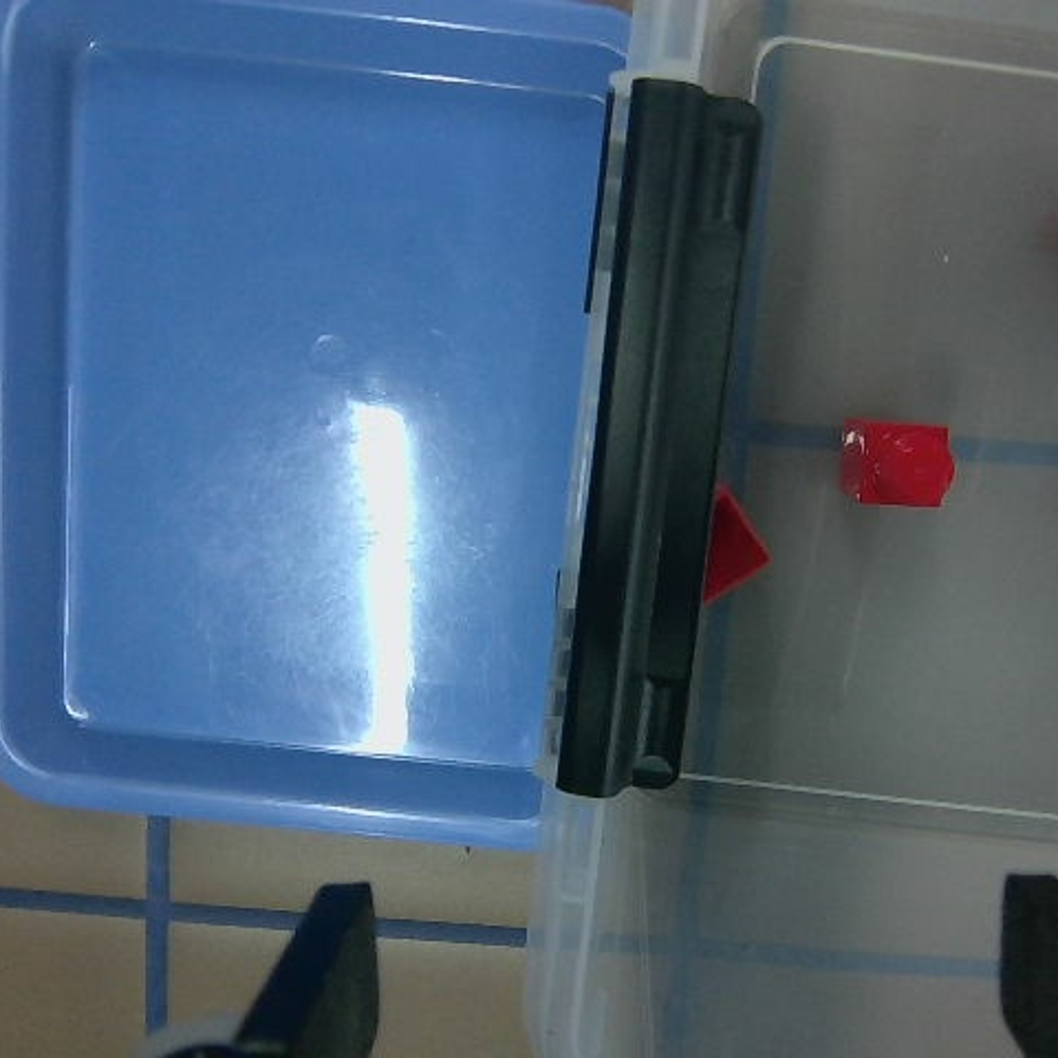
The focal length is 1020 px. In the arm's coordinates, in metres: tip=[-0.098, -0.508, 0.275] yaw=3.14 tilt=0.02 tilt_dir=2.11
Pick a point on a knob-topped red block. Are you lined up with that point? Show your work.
Knob-topped red block: at (895, 461)
Where the gripper would land: (649, 702)
Error right in the image: about 0.096 m
Error up in the image: about 0.053 m
Image right, in the arm's axes = (cos(yaw), sin(yaw)) = (cos(3.14), sin(3.14)) = (-1.000, 0.002)
Image up, in the arm's axes = (-sin(yaw), cos(yaw)) = (-0.002, -1.000)
Move = error right * image right + error up * image up = 0.096 * (-1.000, 0.002) + 0.053 * (-0.002, -1.000) = (-0.096, -0.053) m
Target = tip + move = (-0.098, -0.508) + (-0.096, -0.053) = (-0.194, -0.561) m
Distance to move = sqrt((-0.096)^2 + (-0.053)^2) = 0.110 m
Lined up (within 0.02 m)? 0.110 >= 0.02, so no
